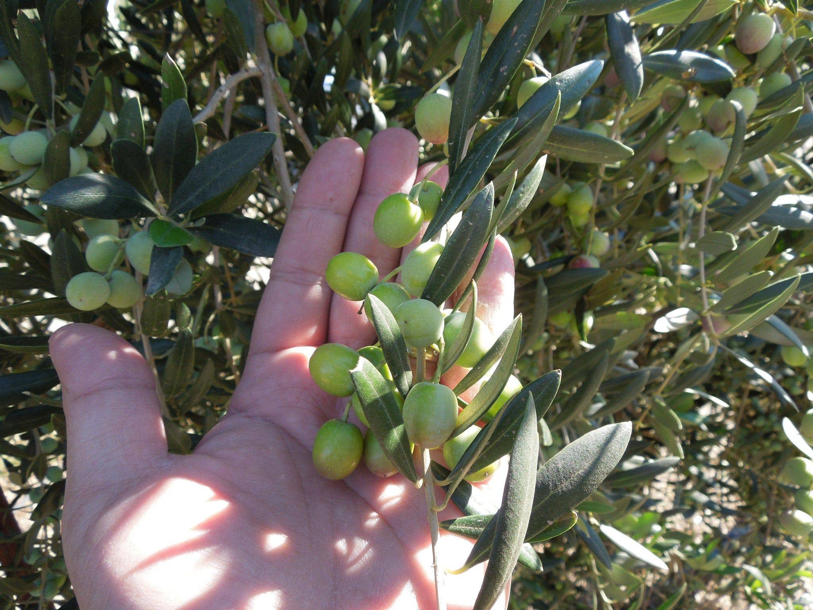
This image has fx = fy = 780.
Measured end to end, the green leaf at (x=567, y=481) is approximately 62 millimetres.
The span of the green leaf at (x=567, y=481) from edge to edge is 15 millimetres.
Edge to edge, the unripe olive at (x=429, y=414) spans 16 millimetres.
